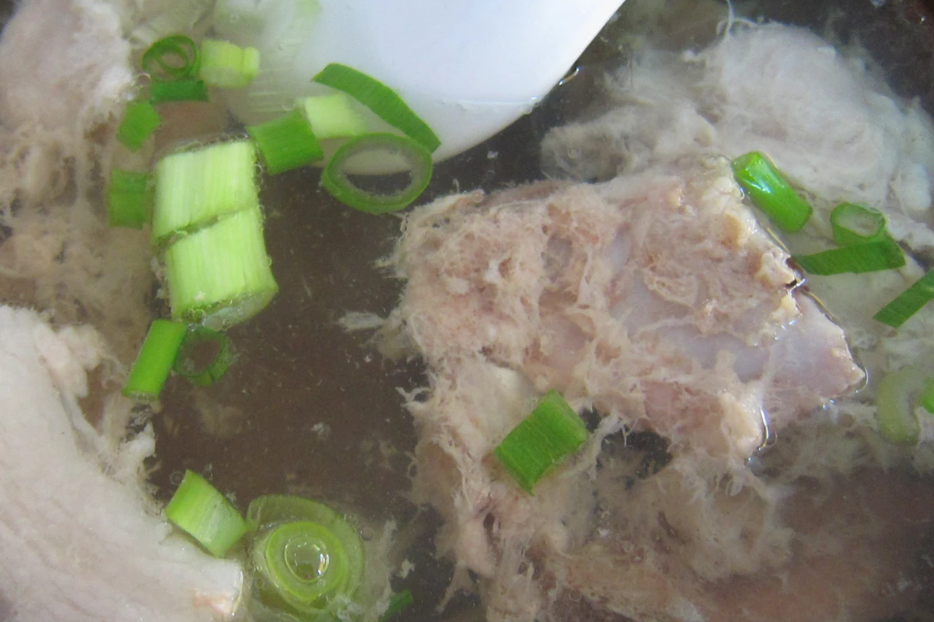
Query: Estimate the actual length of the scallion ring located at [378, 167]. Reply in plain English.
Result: Looks like 0.014m.
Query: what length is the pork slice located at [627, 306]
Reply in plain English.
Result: Looks like 0.053m.
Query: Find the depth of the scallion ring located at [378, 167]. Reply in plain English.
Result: 0.159m.
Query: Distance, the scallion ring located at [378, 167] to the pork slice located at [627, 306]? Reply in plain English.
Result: 0.036m or so.
